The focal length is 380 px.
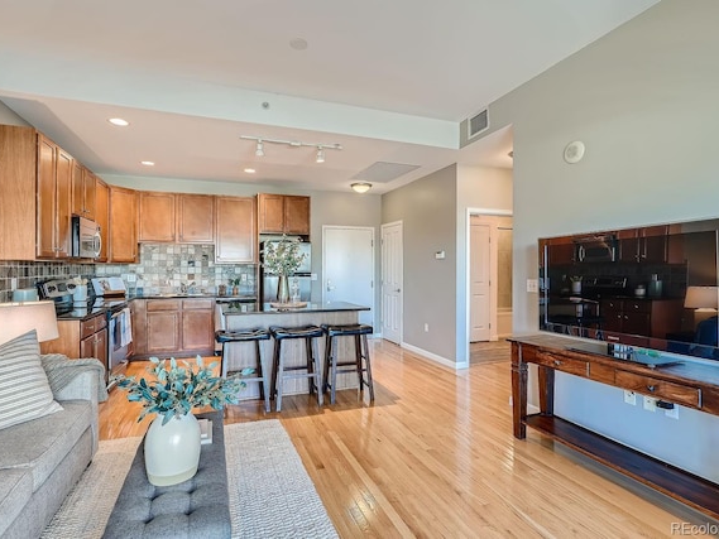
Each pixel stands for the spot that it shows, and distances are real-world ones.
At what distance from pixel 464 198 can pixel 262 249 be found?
306cm

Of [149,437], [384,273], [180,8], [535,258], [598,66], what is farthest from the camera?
[384,273]

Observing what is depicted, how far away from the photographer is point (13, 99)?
2.96 m

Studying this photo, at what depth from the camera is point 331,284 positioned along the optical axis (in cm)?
666

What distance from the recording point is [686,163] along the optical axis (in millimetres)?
2308

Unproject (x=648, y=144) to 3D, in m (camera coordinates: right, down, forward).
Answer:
(1.84, -0.80, 2.50)

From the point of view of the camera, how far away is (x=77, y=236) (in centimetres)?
377

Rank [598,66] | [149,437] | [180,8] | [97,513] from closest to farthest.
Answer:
[149,437], [97,513], [180,8], [598,66]

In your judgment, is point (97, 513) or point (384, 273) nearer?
point (97, 513)

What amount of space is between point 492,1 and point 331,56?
1159mm

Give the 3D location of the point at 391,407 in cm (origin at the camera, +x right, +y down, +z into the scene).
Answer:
(29, 129, 360)

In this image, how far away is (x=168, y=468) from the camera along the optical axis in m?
1.52

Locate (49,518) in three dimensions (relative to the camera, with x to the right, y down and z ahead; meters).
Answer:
(-1.51, 1.21, 1.82)

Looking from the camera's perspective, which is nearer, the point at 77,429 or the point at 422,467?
the point at 77,429

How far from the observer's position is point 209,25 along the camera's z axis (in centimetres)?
254

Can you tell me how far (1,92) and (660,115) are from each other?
4.63m

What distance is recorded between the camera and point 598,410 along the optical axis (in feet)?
9.27

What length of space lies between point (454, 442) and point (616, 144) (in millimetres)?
2406

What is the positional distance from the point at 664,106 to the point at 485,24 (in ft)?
4.01

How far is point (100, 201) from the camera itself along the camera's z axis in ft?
15.3

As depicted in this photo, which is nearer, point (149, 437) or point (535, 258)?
point (149, 437)

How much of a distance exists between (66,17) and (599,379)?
4044 millimetres

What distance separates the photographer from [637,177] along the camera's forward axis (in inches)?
101
